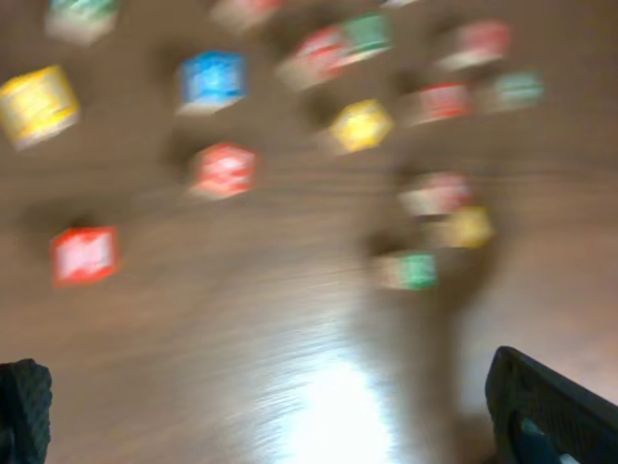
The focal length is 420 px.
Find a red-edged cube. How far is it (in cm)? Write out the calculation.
Location: (84, 246)
Endpoints: (84, 228), (87, 282)
Apparent size = √((87 − 84)² + (282 − 228)²) = 54 px
Actual size ≈ 3.8 cm
Depth = focal length × actual size / apparent size = 420 × 3.8 / 54 = 29.6 cm
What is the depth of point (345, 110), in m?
0.418
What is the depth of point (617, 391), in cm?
61.4
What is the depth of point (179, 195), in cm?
33.8
